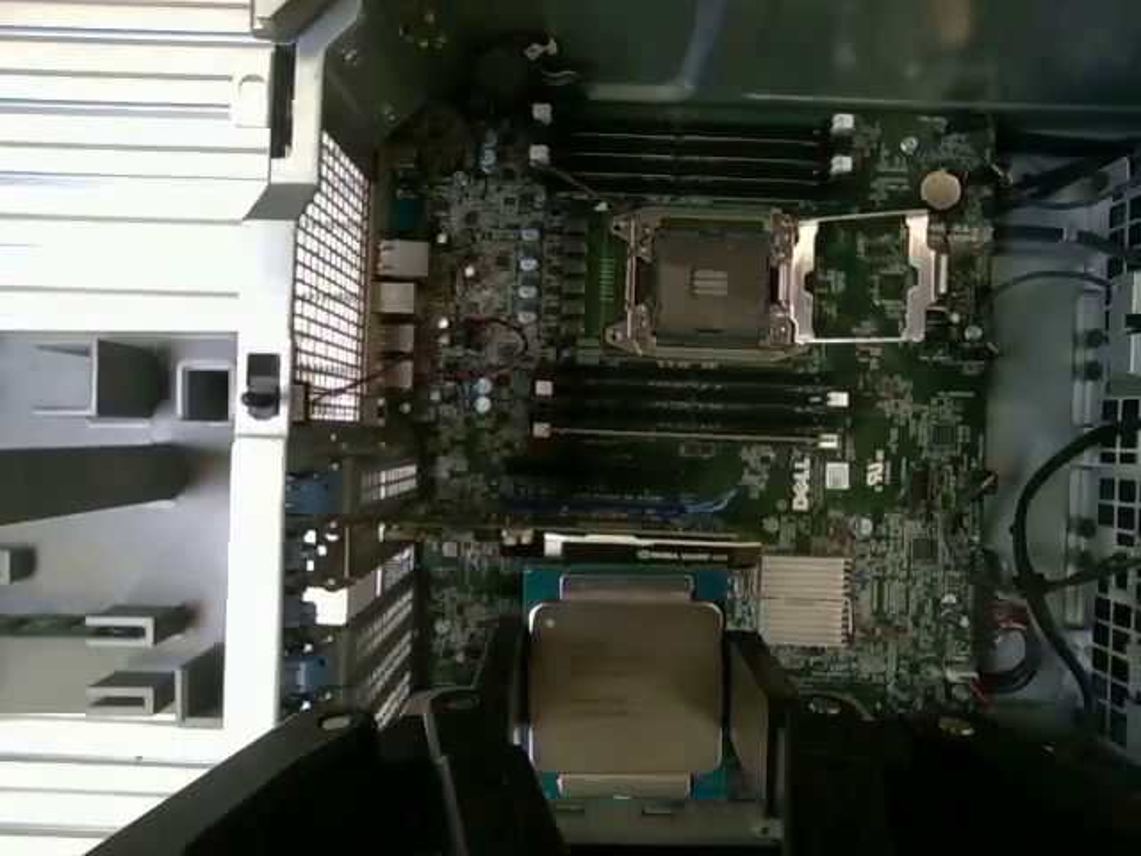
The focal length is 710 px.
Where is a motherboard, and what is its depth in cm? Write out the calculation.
Position in the image: (706, 346)
Endpoints: (409, 402), (983, 413)
Span in the image = √((983 − 409)² + (413 − 402)²) = 574 px
Physical span ≈ 29.0 cm
Depth = focal length × physical span / span in the image = 710 × 29.0 / 574 = 35.9 cm
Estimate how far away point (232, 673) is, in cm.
20.8
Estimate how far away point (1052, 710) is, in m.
0.36
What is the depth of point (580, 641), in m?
0.16
